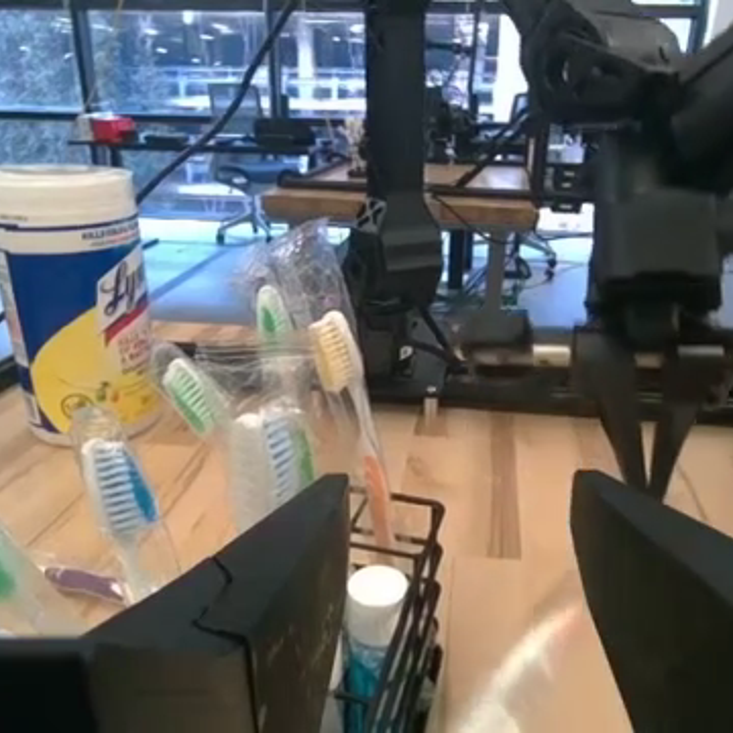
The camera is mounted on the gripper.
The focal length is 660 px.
The gap from the gripper tips to the holder at x=414, y=636 is around 0.17 meters.
